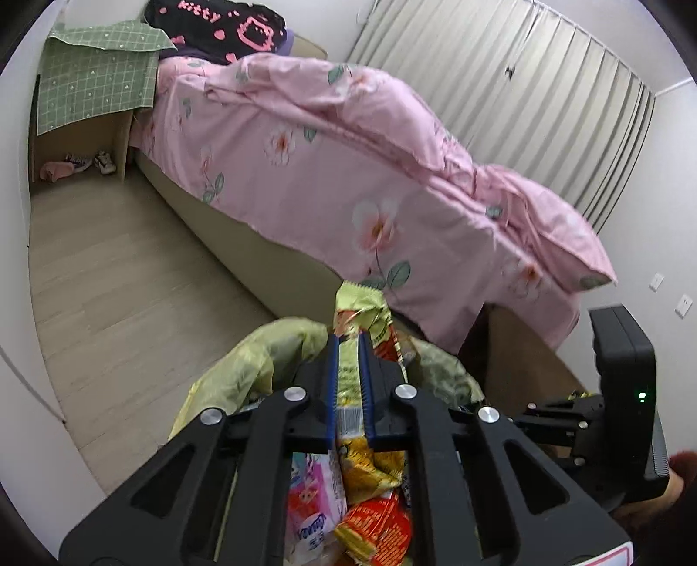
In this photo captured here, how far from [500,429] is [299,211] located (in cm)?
58.9

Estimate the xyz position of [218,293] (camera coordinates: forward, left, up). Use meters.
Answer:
(0.774, 0.398, -0.048)

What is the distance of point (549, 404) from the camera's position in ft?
0.502

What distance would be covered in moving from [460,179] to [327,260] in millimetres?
341

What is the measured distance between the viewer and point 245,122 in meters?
0.589

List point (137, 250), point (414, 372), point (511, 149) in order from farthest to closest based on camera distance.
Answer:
1. point (511, 149)
2. point (137, 250)
3. point (414, 372)

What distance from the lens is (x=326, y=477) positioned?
12.6 centimetres

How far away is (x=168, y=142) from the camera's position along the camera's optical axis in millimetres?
769

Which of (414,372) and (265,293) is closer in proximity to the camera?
(414,372)

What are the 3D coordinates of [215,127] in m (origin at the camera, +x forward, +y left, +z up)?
(0.642, 0.390, 0.451)

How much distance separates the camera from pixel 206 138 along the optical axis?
0.671m

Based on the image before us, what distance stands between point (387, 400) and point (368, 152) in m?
0.490

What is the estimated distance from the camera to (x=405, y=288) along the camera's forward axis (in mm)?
537

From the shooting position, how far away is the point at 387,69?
6.132ft

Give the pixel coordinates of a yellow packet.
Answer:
(348, 379)

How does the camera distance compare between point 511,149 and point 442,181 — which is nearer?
point 442,181

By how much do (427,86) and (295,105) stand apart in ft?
6.422

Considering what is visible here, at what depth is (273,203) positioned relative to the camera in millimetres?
622
